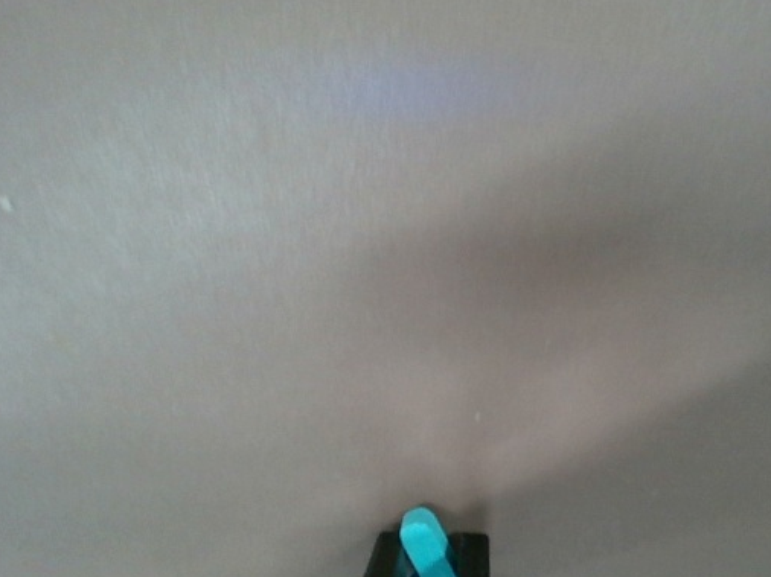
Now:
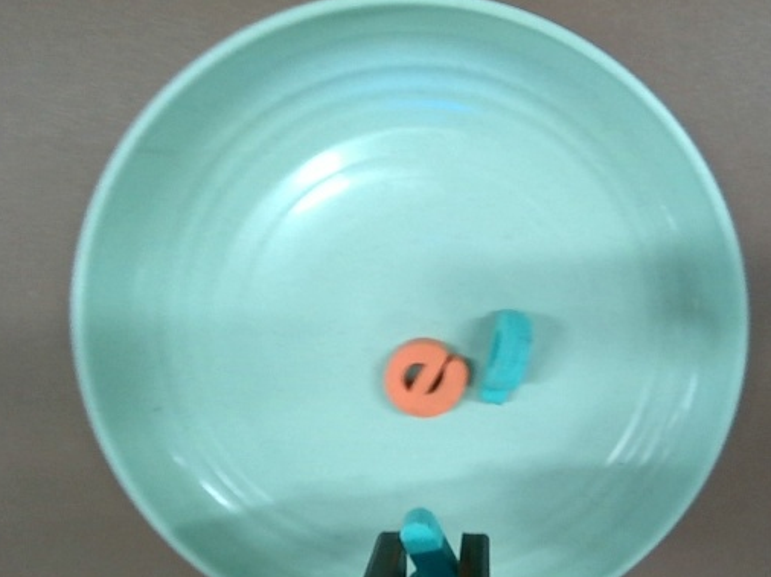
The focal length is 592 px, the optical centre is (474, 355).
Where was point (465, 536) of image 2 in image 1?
on the gripper
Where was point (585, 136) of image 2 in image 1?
out of view
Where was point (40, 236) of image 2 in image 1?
out of view
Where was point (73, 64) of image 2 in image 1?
out of view
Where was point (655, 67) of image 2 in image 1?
out of view
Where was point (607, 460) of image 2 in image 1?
out of view
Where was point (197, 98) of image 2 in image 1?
out of view
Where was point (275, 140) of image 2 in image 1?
out of view
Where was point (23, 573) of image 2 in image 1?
out of view
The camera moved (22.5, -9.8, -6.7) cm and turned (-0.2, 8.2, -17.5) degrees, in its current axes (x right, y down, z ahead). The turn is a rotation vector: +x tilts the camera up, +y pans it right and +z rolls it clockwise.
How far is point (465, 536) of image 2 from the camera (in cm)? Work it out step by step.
Match in image 1: it moves with the camera, so can't triangulate
Estimated depth: about 15.5 cm
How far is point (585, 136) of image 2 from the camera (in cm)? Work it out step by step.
Match in image 1: out of view, so can't triangulate
Estimated depth: about 17.6 cm
